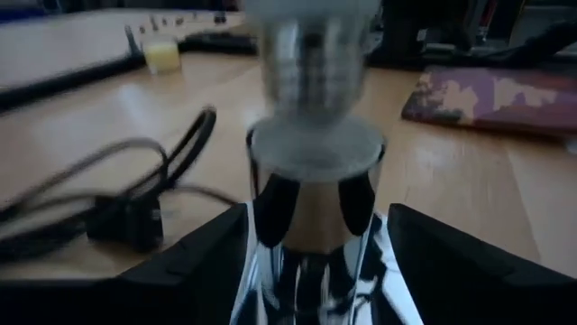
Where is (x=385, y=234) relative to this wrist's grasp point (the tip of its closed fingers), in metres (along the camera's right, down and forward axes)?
(0.043, 0.019, 0.052)

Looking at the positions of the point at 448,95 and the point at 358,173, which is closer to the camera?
the point at 358,173

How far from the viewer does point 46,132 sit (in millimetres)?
277

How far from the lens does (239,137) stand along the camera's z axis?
25.7 cm

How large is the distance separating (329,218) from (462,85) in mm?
309

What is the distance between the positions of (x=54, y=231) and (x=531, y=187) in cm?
29.0

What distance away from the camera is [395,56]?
1.321 ft

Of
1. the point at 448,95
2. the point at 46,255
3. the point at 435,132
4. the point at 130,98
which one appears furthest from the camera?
the point at 130,98

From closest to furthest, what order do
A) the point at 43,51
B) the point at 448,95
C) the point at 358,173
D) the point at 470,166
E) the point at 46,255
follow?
the point at 358,173
the point at 46,255
the point at 470,166
the point at 448,95
the point at 43,51

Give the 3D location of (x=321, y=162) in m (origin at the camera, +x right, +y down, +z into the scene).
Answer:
(0.008, -0.001, 0.076)

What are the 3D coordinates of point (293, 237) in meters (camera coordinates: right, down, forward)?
(0.001, 0.021, 0.086)

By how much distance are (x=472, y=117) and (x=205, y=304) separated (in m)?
0.264

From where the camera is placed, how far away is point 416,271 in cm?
8.5

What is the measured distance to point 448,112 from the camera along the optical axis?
263mm

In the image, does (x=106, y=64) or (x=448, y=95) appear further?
(x=106, y=64)

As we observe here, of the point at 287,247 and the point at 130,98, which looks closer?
the point at 287,247

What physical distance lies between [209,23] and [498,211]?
83.1 centimetres

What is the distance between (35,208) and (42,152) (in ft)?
0.279

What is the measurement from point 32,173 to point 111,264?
0.129m

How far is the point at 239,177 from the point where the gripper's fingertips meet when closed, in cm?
11.0

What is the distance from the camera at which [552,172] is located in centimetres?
20.0

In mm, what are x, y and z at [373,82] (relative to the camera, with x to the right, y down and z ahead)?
(104, -104, 364)

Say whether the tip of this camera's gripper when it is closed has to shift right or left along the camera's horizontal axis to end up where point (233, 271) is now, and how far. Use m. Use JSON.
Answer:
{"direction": "left", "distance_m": 0.027}

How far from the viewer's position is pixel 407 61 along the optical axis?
39.6 cm

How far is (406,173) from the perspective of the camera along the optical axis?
0.206 meters

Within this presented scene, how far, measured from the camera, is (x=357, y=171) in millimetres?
74

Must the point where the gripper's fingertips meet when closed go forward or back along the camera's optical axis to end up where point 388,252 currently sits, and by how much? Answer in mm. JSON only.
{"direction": "forward", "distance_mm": 42}
